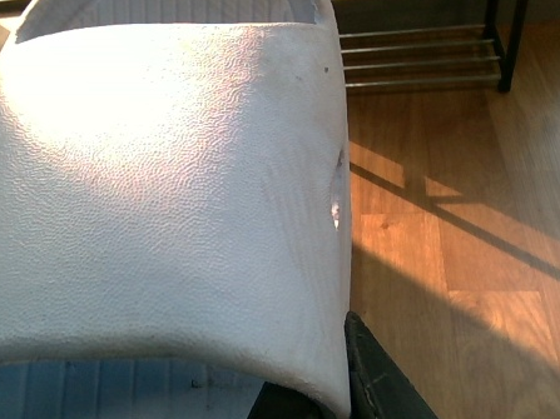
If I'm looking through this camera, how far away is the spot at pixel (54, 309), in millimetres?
It's 65 millimetres away.
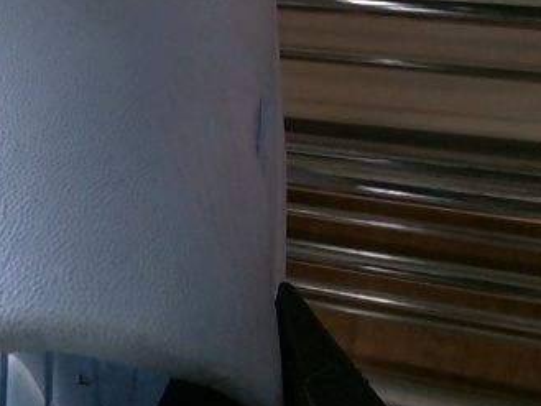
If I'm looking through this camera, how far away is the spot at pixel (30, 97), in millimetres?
It's 76 millimetres away.
